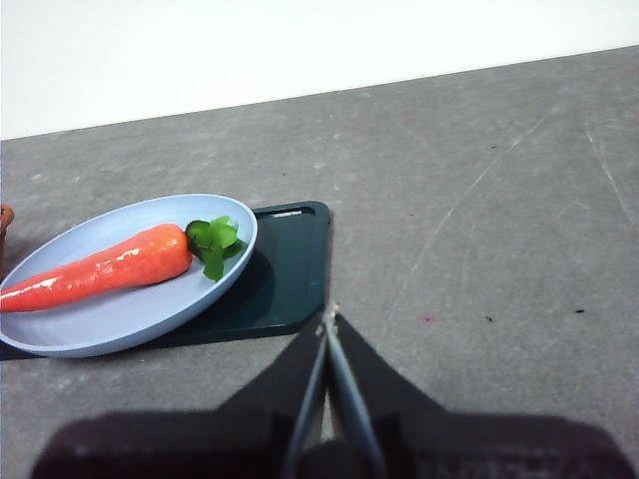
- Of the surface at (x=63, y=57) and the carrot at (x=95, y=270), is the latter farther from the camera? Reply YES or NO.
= NO
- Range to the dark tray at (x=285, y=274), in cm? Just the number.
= 34.6
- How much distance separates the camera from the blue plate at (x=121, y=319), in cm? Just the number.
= 32.6
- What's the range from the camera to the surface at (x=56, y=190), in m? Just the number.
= 0.580
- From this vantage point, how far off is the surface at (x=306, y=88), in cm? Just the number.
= 73.8
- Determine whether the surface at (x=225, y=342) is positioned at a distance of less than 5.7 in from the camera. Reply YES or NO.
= NO
